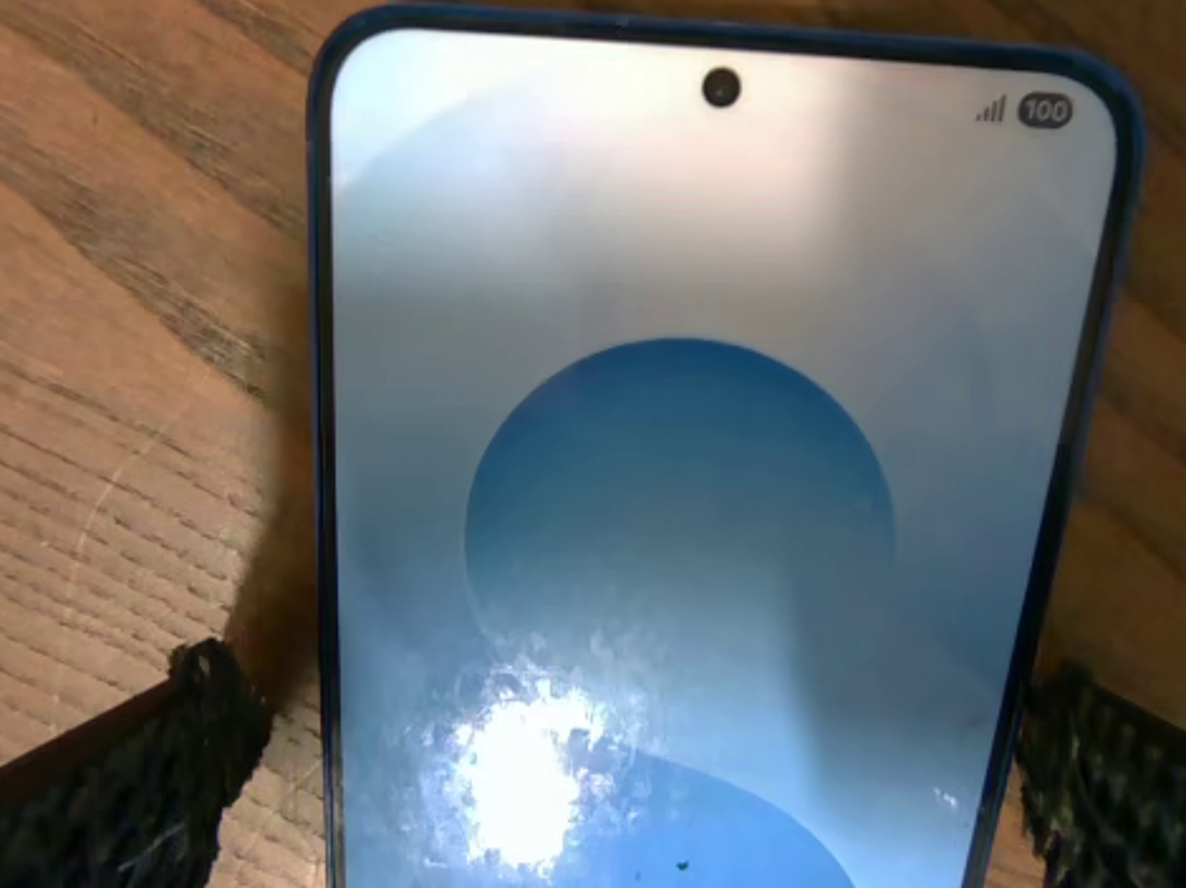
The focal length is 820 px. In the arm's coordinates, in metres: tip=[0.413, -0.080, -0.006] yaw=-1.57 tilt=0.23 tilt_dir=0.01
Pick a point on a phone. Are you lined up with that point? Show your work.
Phone: pixel (715, 253)
Going straight down, the gripper lands at: (626, 724)
Offset right in the picture ≈ 0.008 m
Offset up in the picture ≈ 0.054 m
Picture right, in the arm's axes = (cos(yaw), sin(yaw)) = (cos(-1.57), sin(-1.57)) = (0.001, -1.000)
Picture up, in the arm's axes = (-sin(yaw), cos(yaw)) = (1.000, 0.001)
Move = offset right × picture right + offset up × picture up = 0.008 × (0.001, -1.000) + 0.054 × (1.000, 0.001) = (0.054, -0.008) m
New position = tip + move = (0.413, -0.080) + (0.054, -0.008) = (0.467, -0.088) m
Length of the move = √(0.054² + (-0.008)²) = 0.055 m
Lined up (within 0.02 m)? 0.055 ≥ 0.02, so no
